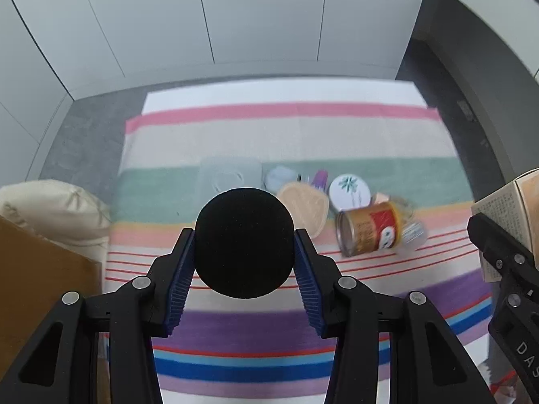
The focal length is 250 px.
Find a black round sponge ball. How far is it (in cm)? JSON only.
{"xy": [244, 227], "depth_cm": 11.3}
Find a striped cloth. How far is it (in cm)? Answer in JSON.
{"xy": [251, 351], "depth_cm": 22.4}
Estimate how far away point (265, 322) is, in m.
0.240
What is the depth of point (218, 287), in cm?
10.6
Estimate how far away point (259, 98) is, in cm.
40.2
